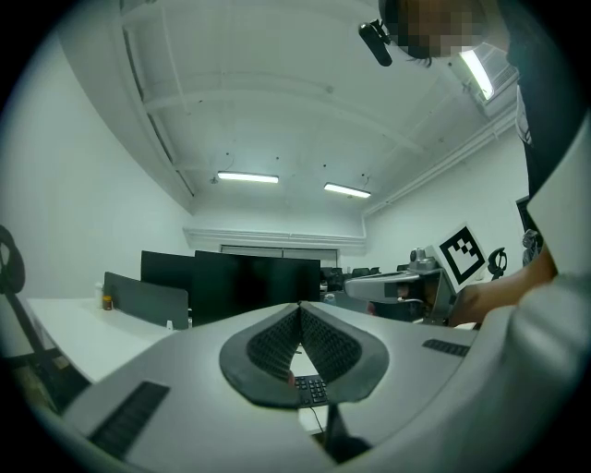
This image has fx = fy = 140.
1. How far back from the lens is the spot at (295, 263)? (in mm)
692 mm.
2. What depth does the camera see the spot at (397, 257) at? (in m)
It's 3.049 m away.
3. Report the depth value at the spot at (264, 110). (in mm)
The depth is 1823 mm.
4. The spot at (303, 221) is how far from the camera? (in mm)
Maybe 3966 mm.
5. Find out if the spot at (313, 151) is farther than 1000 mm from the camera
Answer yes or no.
Yes
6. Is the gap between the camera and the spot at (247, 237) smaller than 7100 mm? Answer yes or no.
Yes
